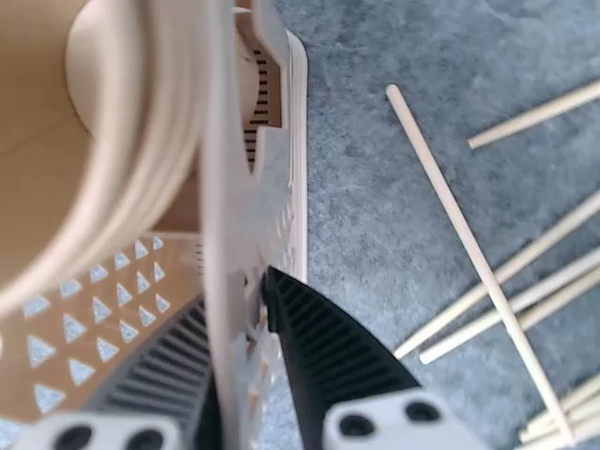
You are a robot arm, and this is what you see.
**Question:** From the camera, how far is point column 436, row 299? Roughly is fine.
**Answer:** It's 10 inches away.

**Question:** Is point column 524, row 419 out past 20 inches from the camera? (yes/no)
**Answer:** No

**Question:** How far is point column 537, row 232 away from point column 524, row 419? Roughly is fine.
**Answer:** I get 4 inches.

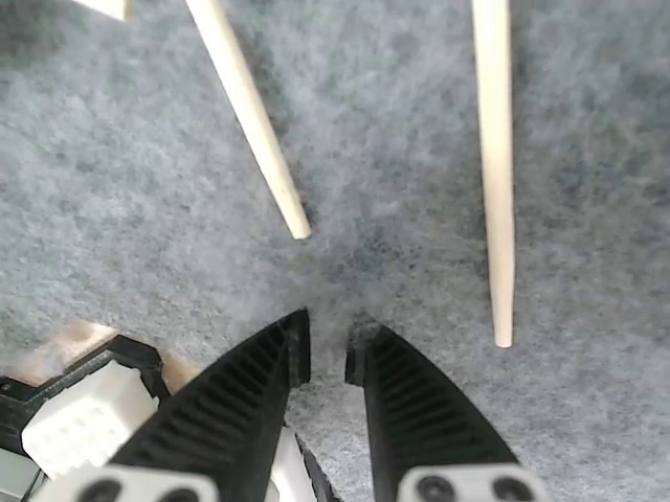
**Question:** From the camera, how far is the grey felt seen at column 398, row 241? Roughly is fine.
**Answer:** It's 5 inches away.

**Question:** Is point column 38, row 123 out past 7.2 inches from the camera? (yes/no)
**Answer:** No

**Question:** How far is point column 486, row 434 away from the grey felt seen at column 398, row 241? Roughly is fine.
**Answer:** I get 2 inches.

